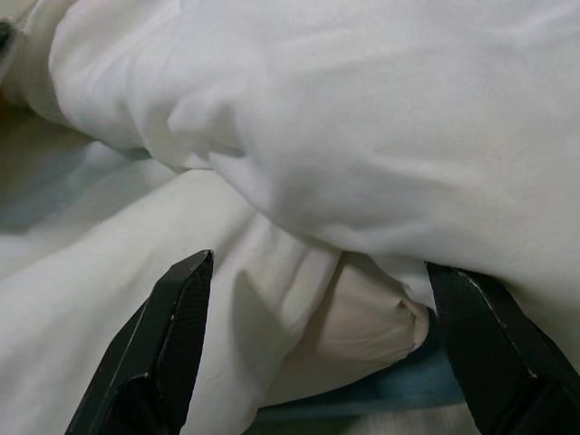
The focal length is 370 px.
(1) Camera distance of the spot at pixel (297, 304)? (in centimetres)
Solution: I'd estimate 14.3 centimetres.
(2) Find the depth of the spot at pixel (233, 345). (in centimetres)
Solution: The camera is 13.3 centimetres from the spot at pixel (233, 345).
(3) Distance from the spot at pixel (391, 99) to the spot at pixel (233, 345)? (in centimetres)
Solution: Estimated: 9.9 centimetres.
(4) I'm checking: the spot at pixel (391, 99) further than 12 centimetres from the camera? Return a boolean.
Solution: false
